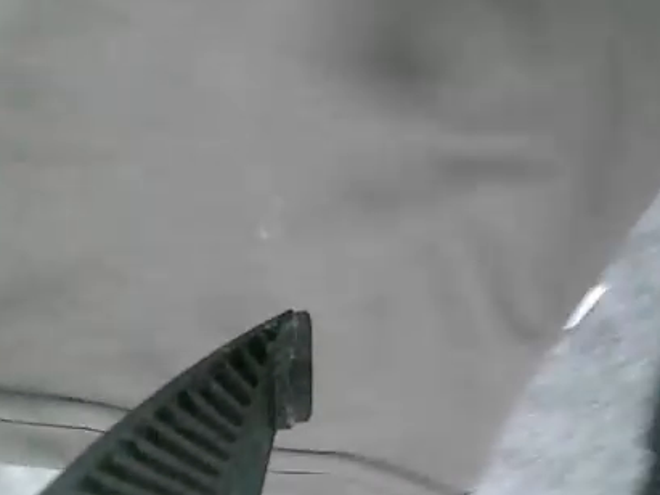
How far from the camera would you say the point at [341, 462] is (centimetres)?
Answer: Close to 23 cm.
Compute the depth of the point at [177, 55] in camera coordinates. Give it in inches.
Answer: I'd say 7 in.
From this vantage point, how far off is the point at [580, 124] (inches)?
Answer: Approximately 7 in.
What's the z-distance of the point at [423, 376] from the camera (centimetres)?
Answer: 21 cm.
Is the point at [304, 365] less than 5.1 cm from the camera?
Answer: no
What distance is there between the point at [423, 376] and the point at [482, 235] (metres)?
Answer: About 0.05 m.
